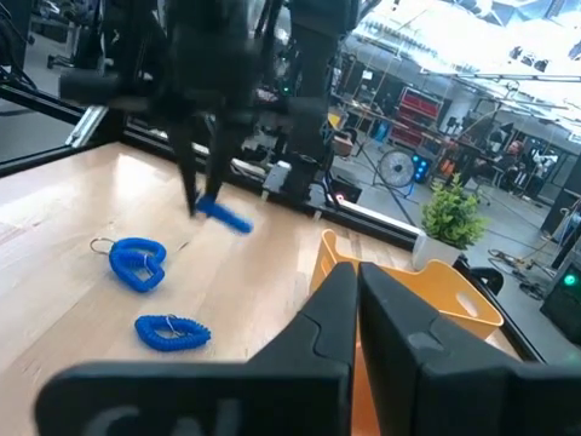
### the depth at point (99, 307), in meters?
~0.353 m

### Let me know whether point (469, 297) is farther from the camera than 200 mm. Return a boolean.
true

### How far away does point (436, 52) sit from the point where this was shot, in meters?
~4.394 m

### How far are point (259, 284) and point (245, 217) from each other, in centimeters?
~20.6 cm

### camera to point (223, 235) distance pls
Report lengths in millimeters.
~572 mm

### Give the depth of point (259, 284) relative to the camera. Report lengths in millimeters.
~480 mm

